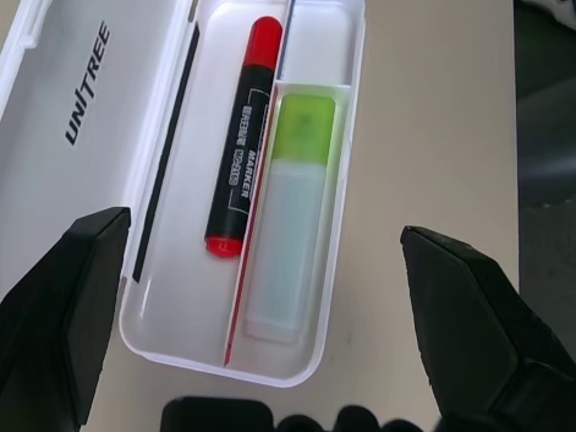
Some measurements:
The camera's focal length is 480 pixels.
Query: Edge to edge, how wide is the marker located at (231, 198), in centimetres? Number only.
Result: 1.6
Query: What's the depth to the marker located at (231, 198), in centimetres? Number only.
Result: 21.5
